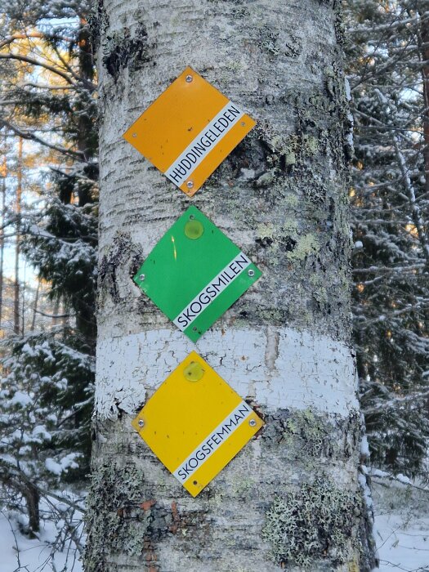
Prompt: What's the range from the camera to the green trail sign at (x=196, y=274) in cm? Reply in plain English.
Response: Roughly 109.5cm from the viewpoint.

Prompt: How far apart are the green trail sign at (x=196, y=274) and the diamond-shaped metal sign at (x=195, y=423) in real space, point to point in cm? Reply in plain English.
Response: Looks like 16.5cm.

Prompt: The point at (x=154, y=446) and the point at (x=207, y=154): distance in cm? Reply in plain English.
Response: Roughly 32.7cm.

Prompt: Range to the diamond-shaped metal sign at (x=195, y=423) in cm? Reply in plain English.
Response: Maybe 106.7cm.

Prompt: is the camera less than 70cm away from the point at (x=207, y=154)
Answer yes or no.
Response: no

